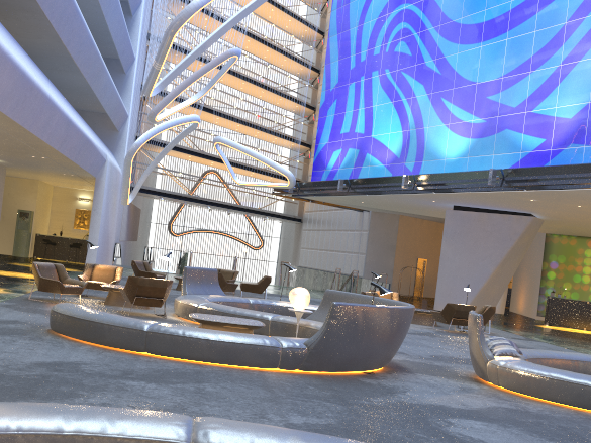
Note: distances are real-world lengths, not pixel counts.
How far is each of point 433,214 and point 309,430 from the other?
1289 inches

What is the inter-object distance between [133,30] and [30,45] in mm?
13814

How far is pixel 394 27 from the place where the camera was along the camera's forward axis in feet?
122

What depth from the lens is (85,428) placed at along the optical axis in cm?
521

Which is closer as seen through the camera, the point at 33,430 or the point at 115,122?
the point at 33,430

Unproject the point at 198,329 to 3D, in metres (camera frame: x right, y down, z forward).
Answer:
(-1.26, 1.41, 11.55)

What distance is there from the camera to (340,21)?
41882mm

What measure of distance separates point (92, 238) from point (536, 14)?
16.8 metres

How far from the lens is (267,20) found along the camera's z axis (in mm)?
55056

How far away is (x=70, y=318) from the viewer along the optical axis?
1207cm

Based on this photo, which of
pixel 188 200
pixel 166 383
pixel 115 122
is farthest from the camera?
pixel 188 200

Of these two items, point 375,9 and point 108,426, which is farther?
point 375,9

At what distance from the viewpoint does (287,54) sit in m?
57.8

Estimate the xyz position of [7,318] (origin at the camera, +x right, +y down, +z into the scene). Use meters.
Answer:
(-4.52, 1.53, 13.74)

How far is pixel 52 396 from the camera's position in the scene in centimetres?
795

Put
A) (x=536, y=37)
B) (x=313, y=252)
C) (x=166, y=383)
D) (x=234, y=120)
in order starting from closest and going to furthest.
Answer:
(x=166, y=383) < (x=536, y=37) < (x=234, y=120) < (x=313, y=252)

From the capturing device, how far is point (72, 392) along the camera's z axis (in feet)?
27.2

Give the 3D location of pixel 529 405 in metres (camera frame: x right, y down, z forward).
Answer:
(2.94, 2.32, 11.52)

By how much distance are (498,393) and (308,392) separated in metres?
3.37

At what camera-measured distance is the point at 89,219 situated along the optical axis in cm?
4315

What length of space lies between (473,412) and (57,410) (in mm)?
6127

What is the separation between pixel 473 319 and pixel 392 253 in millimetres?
34483
